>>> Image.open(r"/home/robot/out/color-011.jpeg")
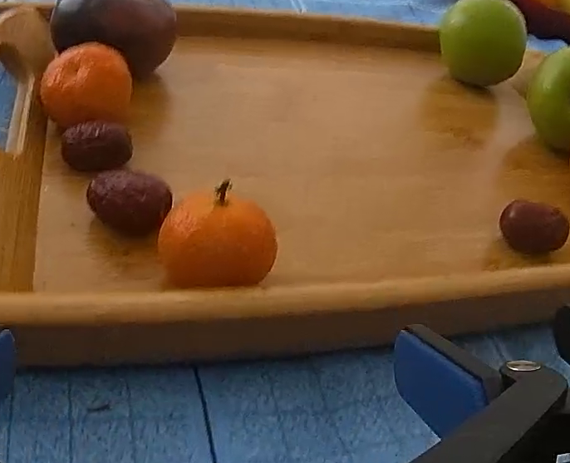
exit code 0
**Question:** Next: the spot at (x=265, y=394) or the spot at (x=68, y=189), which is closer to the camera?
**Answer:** the spot at (x=265, y=394)

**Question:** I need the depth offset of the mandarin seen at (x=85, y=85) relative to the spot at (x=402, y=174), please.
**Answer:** -3.8 centimeters

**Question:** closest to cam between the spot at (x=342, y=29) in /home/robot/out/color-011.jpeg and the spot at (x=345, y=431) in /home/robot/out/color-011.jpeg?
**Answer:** the spot at (x=345, y=431) in /home/robot/out/color-011.jpeg

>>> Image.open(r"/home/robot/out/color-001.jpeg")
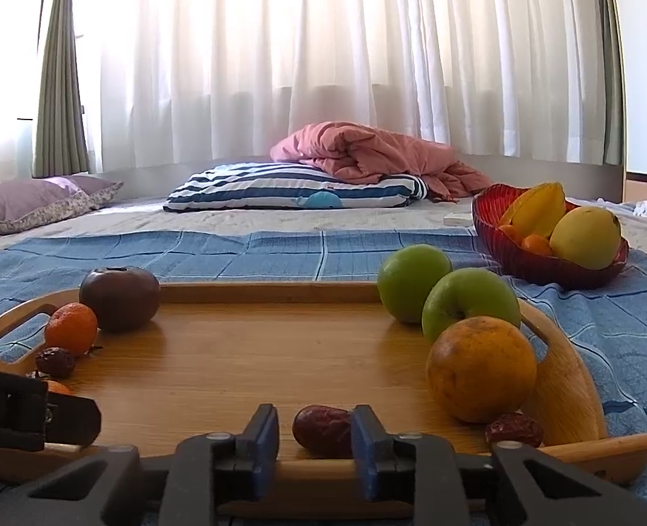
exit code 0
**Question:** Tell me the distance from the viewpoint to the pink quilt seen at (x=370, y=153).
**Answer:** 116.3 centimeters

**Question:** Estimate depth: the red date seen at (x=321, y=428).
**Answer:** 17.4 centimeters

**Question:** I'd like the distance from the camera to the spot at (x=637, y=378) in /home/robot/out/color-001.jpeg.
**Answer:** 23.4 centimeters

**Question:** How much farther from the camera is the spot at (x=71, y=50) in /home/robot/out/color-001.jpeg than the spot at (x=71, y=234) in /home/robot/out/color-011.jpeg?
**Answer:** 126.5 centimeters

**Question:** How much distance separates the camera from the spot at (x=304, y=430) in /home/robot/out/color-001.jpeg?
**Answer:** 17.7 centimeters

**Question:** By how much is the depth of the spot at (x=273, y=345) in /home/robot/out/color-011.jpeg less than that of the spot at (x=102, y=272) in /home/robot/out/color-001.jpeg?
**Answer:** 13.2 centimeters

